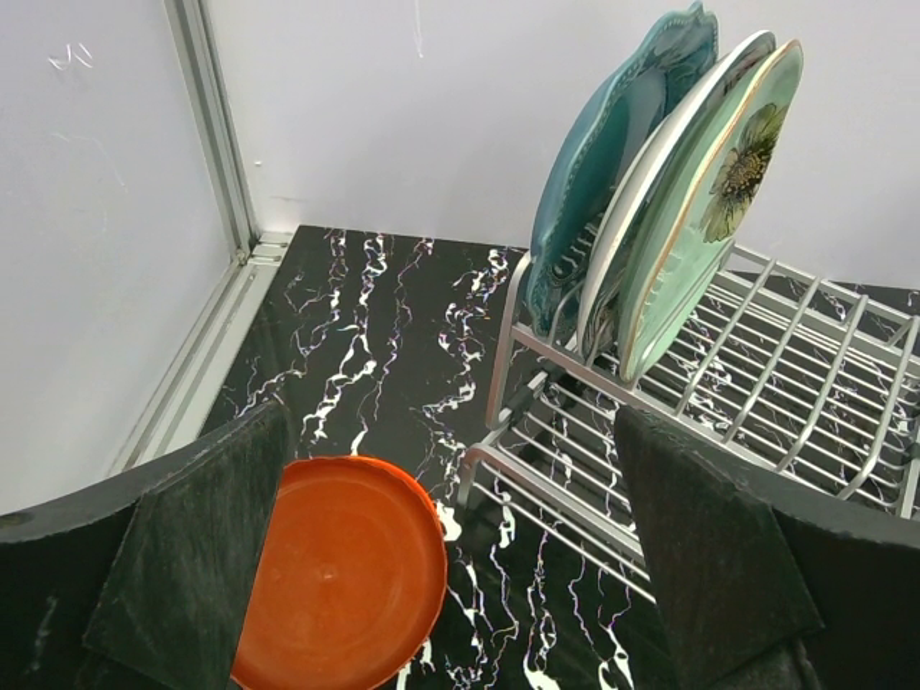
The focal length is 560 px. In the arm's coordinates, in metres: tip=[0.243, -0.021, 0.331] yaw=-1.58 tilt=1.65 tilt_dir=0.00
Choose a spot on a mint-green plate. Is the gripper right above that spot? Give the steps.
Mint-green plate: pixel (742, 151)
Going straight down, the gripper lands: below the picture
Error right in the picture: about 0.179 m
Error up in the picture: about 0.245 m
Picture right, in the arm's axes = (cos(yaw), sin(yaw)) = (cos(-1.58), sin(-1.58)) = (-0.009, -1.000)
Picture up, in the arm's axes = (-sin(yaw), cos(yaw)) = (1.000, -0.009)
Move = error right * picture right + error up * picture up = 0.179 * (-0.009, -1.000) + 0.245 * (1.000, -0.009) = (0.243, -0.181) m
Target = tip + move = (0.243, -0.021) + (0.243, -0.181) = (0.486, -0.202) m
Length of the move = sqrt(0.243^2 + (-0.181)^2) = 0.303 m
Lined up (within 0.02 m)? 0.303 >= 0.02, so no
